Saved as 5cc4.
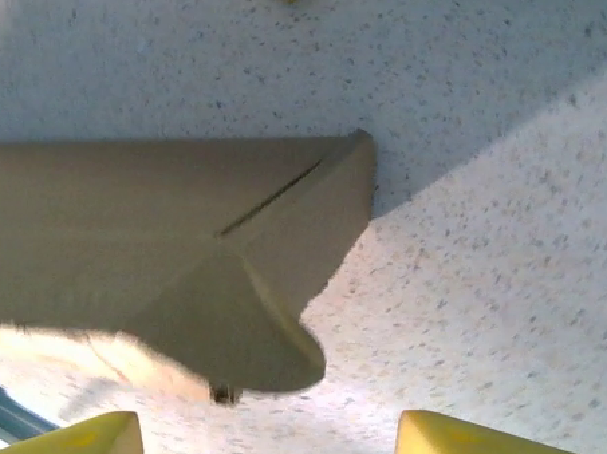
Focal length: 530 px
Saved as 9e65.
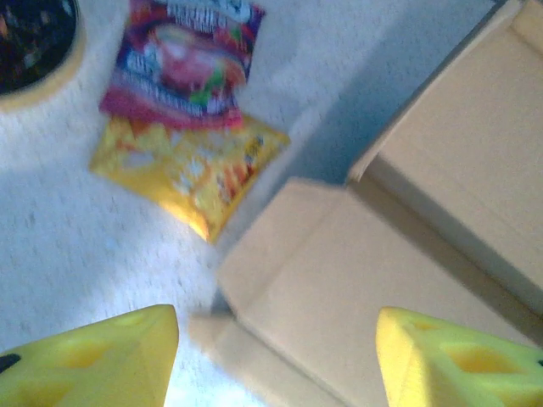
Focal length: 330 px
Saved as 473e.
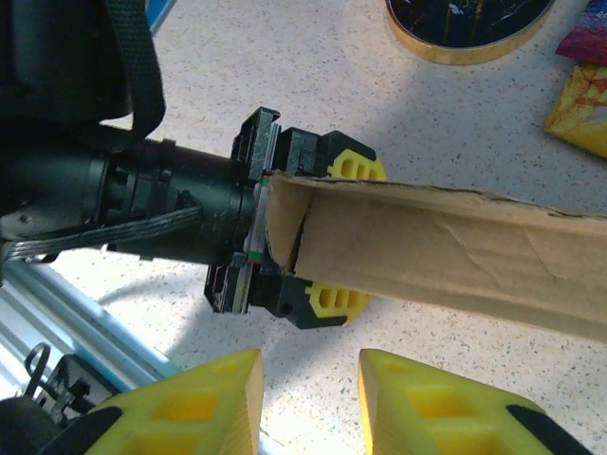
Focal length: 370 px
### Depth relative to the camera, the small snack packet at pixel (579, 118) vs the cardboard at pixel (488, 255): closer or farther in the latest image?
farther

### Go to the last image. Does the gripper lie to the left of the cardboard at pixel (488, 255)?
Yes.

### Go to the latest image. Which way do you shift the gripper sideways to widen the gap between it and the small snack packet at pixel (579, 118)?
left

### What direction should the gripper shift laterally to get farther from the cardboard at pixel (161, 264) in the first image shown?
right

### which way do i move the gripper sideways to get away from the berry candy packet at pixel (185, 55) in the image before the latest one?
right

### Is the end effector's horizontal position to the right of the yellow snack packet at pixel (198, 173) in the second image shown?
Yes.

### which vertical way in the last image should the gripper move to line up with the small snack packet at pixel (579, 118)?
up

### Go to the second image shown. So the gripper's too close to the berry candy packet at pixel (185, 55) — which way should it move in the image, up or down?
down

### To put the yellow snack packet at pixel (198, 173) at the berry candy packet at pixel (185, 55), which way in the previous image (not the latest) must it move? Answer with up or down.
up

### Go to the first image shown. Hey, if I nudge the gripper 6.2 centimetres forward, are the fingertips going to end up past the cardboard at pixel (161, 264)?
Yes.

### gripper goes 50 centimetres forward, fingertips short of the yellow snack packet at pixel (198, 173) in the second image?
No.

